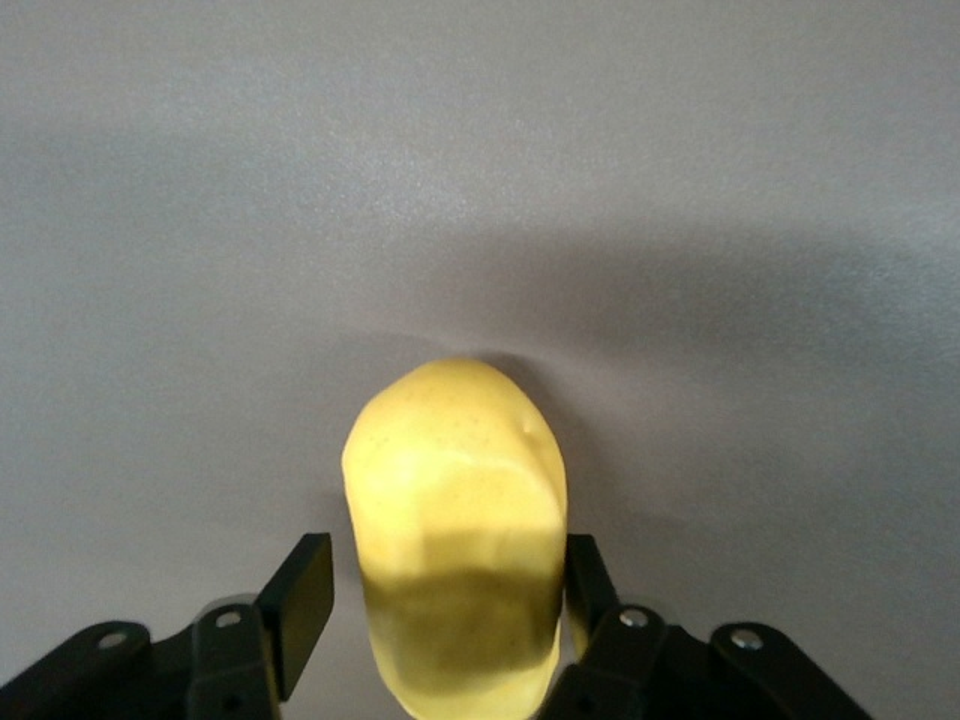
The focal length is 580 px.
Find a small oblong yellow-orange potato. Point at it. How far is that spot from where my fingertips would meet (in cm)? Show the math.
Where the fingertips would meet: at (448, 586), depth ≈ 16.4 cm
Small oblong yellow-orange potato: at (455, 479), depth ≈ 12.1 cm
Ahead = object depth - fingertip depth = 12.1 - 16.4 = -4.3 cm
Right of the fingertips ≈ 0.4 cm
Down from the fingertips ≈ -3.9 cm
Total distance = √(ahead² + right² + down²) = √((-4.3)² + 0.4² + (-3.9)²) = 5.8 cm
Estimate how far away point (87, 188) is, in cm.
16.8
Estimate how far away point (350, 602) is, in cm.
18.1
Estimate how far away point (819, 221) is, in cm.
13.9
